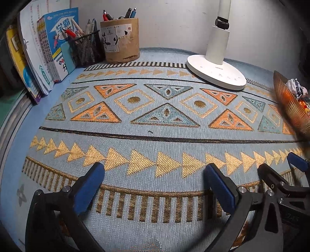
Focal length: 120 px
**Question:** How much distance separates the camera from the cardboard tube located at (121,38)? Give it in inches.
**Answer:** The camera is separated from the cardboard tube located at (121,38) by 8.3 in.

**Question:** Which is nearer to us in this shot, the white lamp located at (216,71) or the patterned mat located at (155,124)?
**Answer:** Looking at the white lamp located at (216,71) and the patterned mat located at (155,124), the camera sits closer to the patterned mat.

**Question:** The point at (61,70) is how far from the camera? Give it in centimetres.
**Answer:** From the viewpoint of this photo, the point at (61,70) is 22.3 cm away.

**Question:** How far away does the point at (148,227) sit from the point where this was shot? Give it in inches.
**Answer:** The point at (148,227) appears at a camera distance of 3.1 in.

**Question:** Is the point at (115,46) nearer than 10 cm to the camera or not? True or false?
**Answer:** false

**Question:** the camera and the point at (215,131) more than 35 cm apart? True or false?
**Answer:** false

